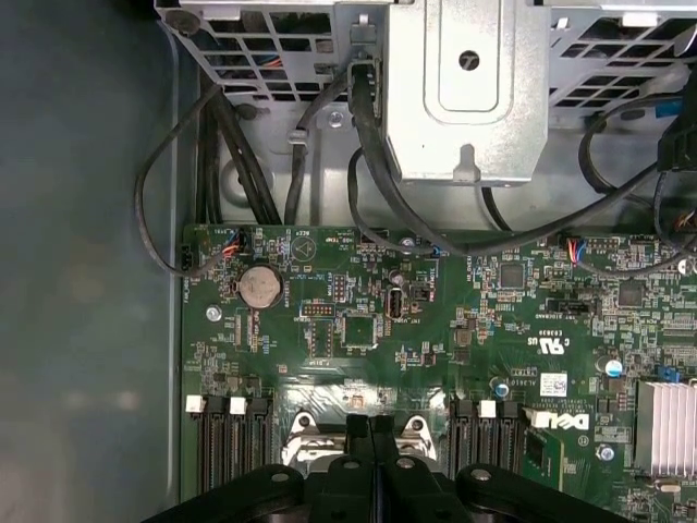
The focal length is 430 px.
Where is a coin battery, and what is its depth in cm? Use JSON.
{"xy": [259, 286], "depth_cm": 20.8}
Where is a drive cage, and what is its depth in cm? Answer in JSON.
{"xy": [468, 88], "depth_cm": 12.8}
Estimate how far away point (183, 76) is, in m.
0.207
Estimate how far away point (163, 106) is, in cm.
19.6
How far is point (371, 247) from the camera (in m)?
0.212
